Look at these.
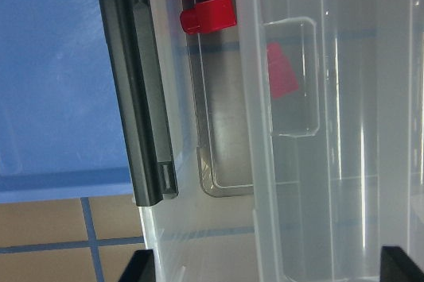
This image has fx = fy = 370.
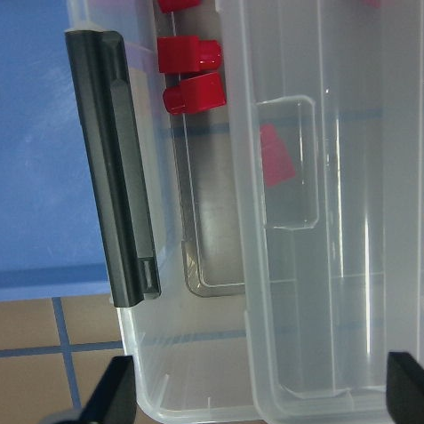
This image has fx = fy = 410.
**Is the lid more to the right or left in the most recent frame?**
right

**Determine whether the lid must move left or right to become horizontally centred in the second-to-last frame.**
left

